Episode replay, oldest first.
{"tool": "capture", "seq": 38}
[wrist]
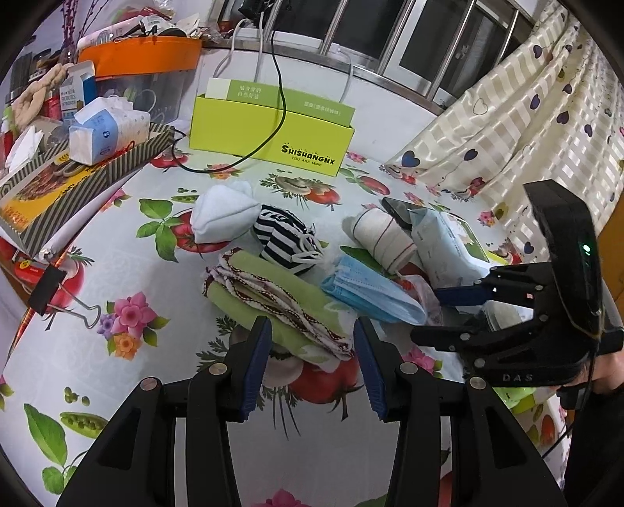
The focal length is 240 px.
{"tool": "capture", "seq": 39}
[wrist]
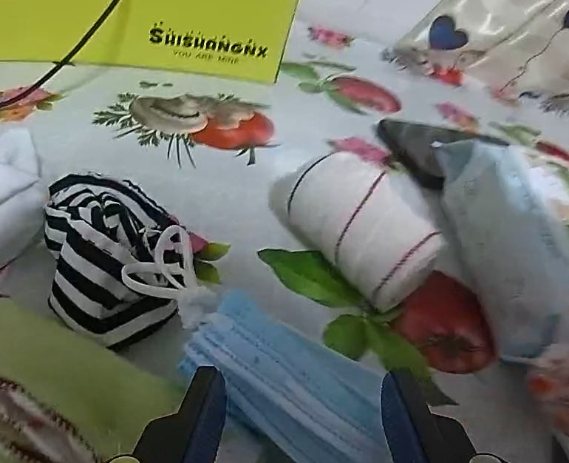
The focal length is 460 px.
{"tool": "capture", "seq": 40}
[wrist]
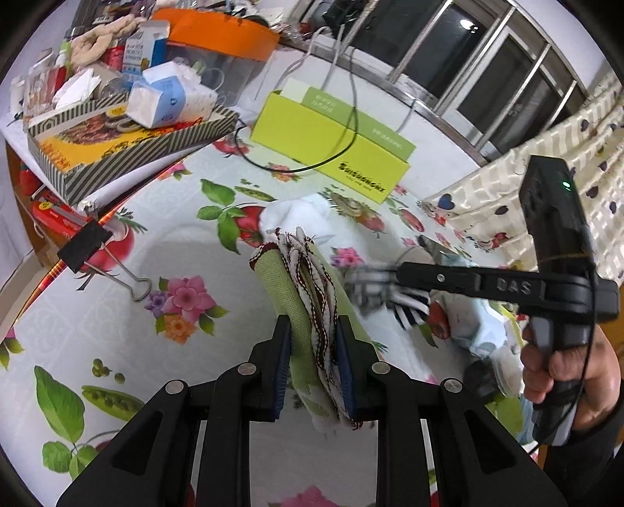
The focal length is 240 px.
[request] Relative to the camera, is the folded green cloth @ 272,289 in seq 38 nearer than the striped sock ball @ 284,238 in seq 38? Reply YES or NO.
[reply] YES.
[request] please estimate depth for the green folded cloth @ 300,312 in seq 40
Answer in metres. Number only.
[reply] 0.113
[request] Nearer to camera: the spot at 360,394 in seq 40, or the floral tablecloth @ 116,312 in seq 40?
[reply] spot at 360,394 in seq 40
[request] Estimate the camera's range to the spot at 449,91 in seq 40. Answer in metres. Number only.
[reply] 0.396
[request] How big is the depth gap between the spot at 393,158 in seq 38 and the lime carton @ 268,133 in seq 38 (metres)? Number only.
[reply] 0.205
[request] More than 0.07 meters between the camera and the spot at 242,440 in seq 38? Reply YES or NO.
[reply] YES.
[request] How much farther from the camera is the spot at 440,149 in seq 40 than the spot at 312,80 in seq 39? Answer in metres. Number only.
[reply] 0.092
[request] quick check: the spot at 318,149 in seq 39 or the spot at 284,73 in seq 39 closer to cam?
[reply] spot at 318,149 in seq 39
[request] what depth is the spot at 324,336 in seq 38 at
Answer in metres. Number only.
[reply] 0.149
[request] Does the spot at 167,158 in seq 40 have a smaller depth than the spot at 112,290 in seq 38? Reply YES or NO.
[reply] NO.
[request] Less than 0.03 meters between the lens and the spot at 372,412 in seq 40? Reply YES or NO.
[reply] NO.
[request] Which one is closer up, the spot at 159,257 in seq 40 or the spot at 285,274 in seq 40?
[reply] spot at 285,274 in seq 40
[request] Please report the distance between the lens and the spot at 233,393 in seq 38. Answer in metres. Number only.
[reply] 0.069
